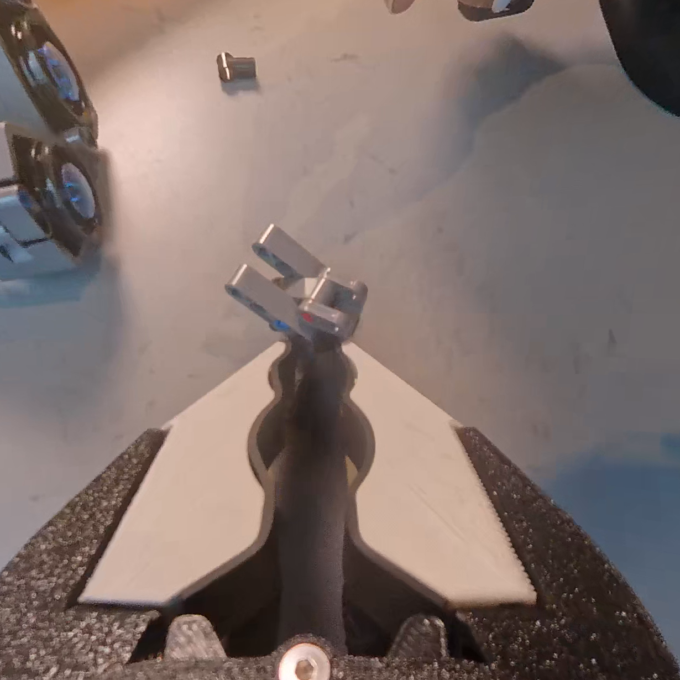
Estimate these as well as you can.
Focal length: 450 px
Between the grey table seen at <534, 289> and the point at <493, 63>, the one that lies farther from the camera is the point at <493, 63>.
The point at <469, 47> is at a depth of 9.6 inches.
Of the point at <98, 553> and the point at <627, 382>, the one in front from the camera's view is the point at <98, 553>.
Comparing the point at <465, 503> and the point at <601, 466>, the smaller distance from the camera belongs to the point at <465, 503>.
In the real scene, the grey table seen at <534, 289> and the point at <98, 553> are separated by 7.3 inches, point to point.
